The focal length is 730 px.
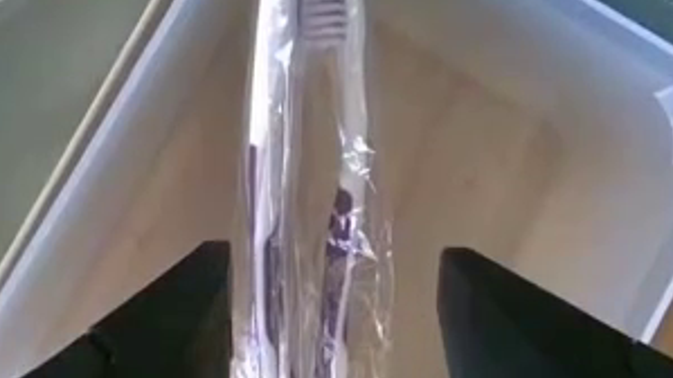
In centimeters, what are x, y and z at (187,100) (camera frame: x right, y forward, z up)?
(-4.3, 20.9, 2.6)

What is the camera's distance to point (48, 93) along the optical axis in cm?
19.6

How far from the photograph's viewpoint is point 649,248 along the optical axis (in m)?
0.176

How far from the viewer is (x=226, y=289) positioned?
3.60 inches

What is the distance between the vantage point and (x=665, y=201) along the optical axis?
0.591ft

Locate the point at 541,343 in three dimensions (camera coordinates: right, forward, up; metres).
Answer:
(0.021, 0.077, -0.016)

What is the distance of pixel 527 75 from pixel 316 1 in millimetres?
79

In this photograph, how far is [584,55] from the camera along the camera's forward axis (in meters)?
0.187

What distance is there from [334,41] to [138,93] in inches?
1.86

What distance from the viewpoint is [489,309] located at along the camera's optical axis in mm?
88

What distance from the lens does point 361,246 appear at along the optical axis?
180 millimetres

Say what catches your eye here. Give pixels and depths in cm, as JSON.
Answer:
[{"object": "wrapped toothbrush", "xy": [302, 158], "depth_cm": 17.6}, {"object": "white bin", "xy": [536, 158], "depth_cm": 22.9}]

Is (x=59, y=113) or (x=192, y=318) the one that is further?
(x=59, y=113)

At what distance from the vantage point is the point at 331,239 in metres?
0.179

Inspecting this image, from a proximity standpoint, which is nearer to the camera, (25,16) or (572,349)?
(572,349)

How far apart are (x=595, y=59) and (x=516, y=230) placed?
0.203ft

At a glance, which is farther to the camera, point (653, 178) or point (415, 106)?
point (415, 106)
